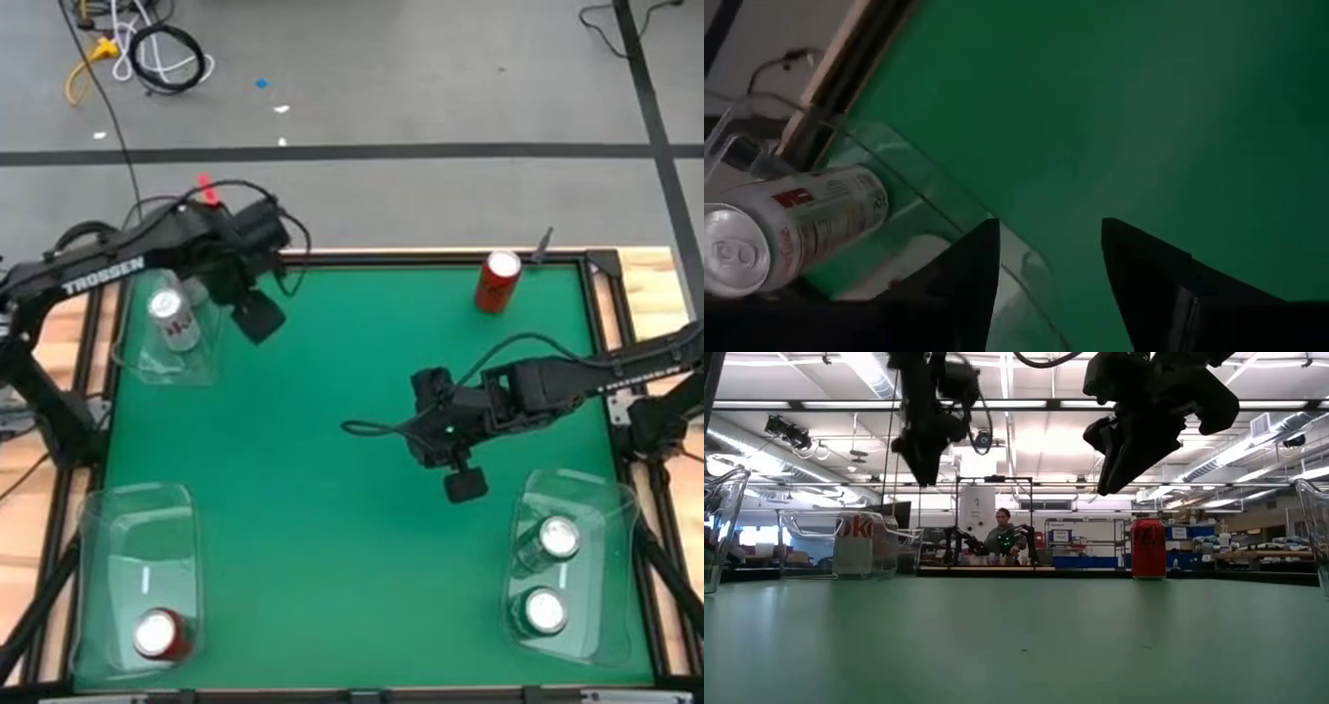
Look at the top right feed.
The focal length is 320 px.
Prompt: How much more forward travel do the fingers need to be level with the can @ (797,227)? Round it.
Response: Around 0.07m

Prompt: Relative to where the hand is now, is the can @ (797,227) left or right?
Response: Left

